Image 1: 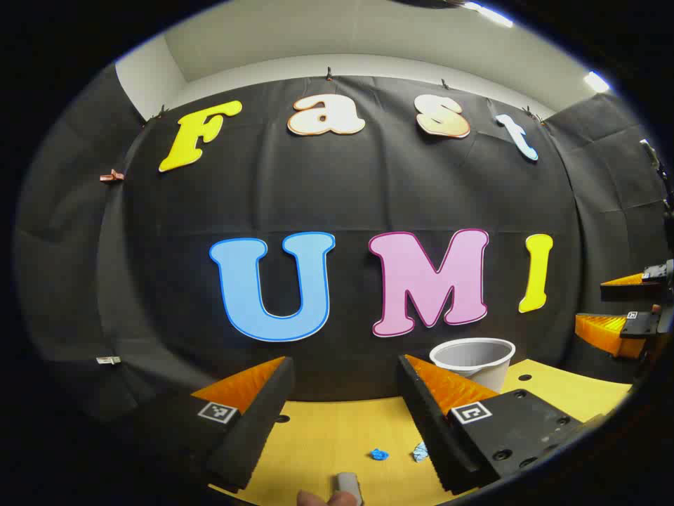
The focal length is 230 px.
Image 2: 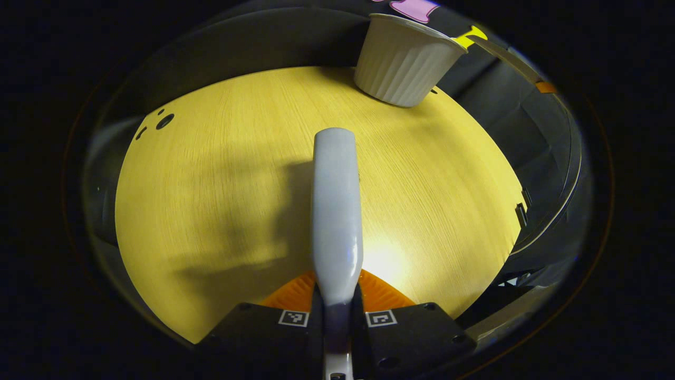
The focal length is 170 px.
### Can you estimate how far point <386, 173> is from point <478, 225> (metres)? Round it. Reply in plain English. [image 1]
~0.30 metres

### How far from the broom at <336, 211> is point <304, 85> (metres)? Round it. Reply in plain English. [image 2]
Just about 0.28 metres.

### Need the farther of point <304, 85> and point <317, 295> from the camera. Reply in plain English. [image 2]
It's point <304, 85>.

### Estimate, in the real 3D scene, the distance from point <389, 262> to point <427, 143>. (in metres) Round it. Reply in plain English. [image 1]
About 0.43 metres, straight-line.

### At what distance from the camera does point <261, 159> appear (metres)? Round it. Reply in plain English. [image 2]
The depth is 0.17 metres.

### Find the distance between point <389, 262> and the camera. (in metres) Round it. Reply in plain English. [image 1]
0.52 metres.

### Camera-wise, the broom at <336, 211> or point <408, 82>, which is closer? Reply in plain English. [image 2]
The nearer one is the broom at <336, 211>.

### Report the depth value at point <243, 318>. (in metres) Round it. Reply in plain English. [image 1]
0.51 metres from the camera.

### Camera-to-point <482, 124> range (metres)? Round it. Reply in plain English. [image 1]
Its depth is about 0.57 metres.

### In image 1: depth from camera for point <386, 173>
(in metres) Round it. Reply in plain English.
Maybe 0.55 metres.

